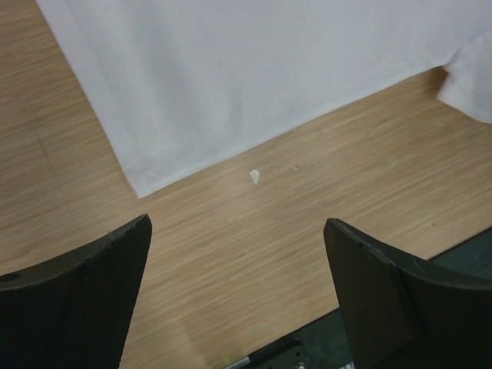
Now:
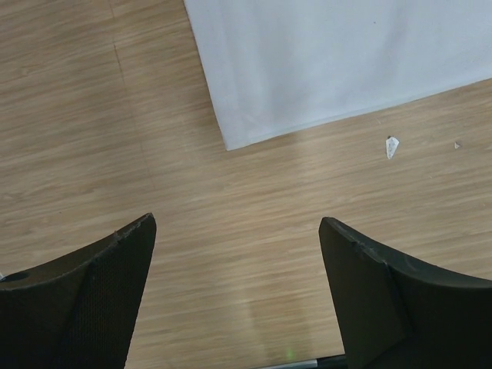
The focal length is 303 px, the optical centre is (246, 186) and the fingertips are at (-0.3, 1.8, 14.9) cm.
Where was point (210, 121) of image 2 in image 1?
[121, 180]
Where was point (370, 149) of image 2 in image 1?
[241, 180]
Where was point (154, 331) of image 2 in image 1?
out of view
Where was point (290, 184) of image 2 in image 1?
[191, 215]
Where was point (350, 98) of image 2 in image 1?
[217, 148]
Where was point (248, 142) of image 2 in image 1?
[153, 190]
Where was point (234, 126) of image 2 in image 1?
[140, 181]
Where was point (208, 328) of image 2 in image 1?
[151, 353]
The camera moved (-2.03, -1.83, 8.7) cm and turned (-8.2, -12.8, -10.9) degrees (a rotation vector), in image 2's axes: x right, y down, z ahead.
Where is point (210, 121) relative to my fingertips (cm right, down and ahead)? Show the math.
Match in image 1: (121, 180)
Lens distortion: small
Corrected for the turn = (121, 180) rotated by (8.2, 12.8, 10.9) degrees = (200, 122)
Shift in x = 200 - 210 = -10 px
Pixels from centre = 200 - 246 = -46 px
Depth = (focal length * move right - pixels from centre * move ahead) / shift = (303 * (-2.03) - (-46) * 8.7) / (-10) = (-615.09 - (-400.2)) / (-10) = -214.89 / (-10) = 21.5 cm
Right of the camera = (x - centre x) * depth / focal length = (210 - 246) * 21.5 / 303 = -2.6 cm
Down from the camera = (y - centre y) * depth / focal length = (121 - 186) * 21.5 / 303 = -4.6 cm
Offset = (right, down, depth) - fingertips = (-2.6, -4.6, 21.5) - (-0.3, 1.8, 14.9) = (-2.3, -6.4, 6.6) cm
Would closing now pinch that exact spot? no
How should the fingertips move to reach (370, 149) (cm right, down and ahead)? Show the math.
Match in image 1: (241, 180)
Lens distortion: small
Corrected for the turn = (241, 180) rotated by (8.2, 12.8, 10.9) degrees = (315, 141)
Shift in x = 315 - 370 = -55 px
Pixels from centre = 315 - 246 = 69 px
Depth = (focal length * move right - pixels from centre * move ahead) / shift = (303 * (-2.03) - 69 * 8.7) / (-55) = (-615.09 - 600.3) / (-55) = -1215.39 / (-55) = 22.1 cm
Right of the camera = (x - centre x) * depth / focal length = (370 - 246) * 22.1 / 303 = 9.0 cm
Down from the camera = (y - centre y) * depth / focal length = (149 - 186) * 22.1 / 303 = -2.7 cm
Offset = (right, down, depth) - fingertips = (9.0, -2.7, 22.1) - (-0.3, 1.8, 14.9) = (9.3, -4.5, 7.2) cm
Would closing now pinch that exact spot? no
